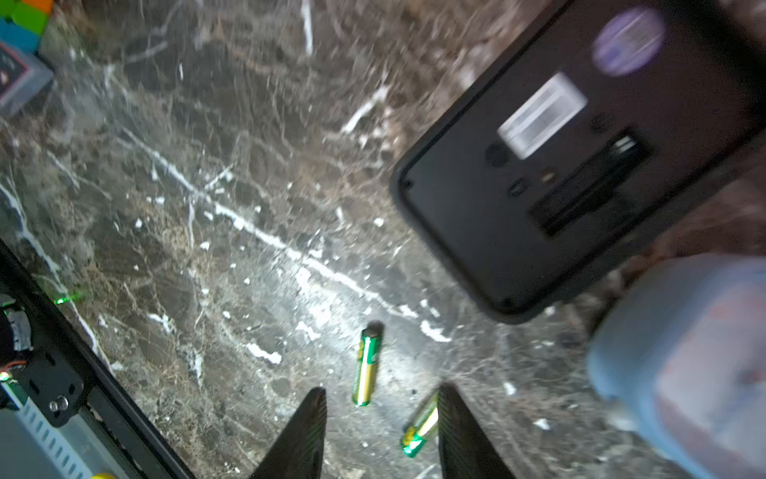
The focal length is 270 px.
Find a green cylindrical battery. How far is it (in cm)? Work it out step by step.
Pixel: (371, 336)
Opposite edges: (360, 405), (372, 328)
Span in pixels = √((372 − 360)² + (405 − 328)²) = 78 px
Real span ≈ 5.3 cm
Depth = focal length × real span ÷ span in pixels = 270 × 5.3 ÷ 78 = 18.3 cm
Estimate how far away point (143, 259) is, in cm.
23.0
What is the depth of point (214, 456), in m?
0.23
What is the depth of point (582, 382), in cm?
16.5
